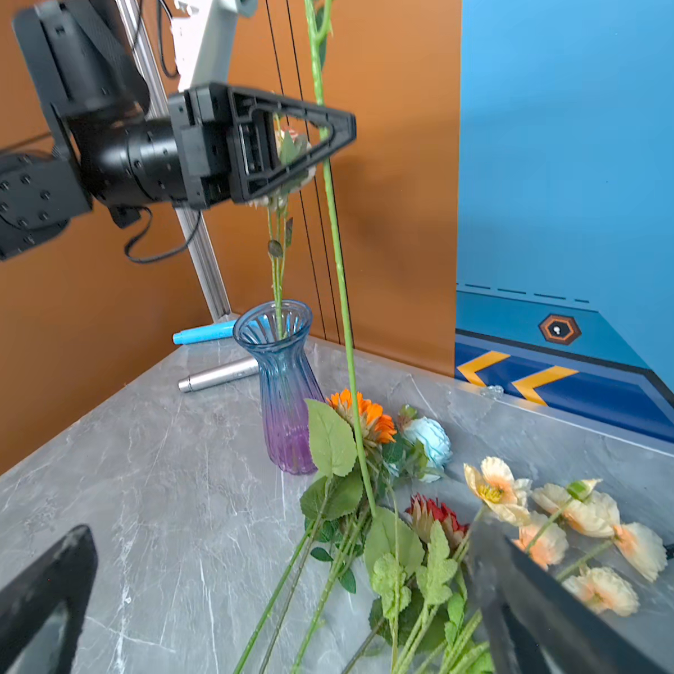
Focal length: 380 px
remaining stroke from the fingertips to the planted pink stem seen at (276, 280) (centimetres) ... 41.5
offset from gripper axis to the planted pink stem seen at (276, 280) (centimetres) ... left 1.2; down 8.3
